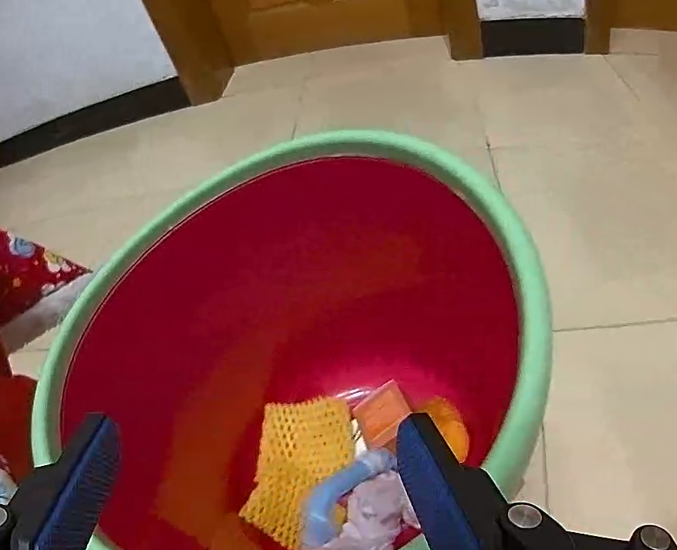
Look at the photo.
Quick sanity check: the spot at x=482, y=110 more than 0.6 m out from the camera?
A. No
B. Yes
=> B.
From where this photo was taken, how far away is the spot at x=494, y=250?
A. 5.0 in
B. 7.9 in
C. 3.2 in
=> B.
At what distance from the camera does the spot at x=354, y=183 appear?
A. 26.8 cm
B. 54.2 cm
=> A.
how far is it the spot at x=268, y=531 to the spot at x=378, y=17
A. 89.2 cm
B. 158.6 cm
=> B.
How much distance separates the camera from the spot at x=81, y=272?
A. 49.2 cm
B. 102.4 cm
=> A.
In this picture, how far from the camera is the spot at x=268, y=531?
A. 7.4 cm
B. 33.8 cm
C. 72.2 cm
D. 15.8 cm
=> B.
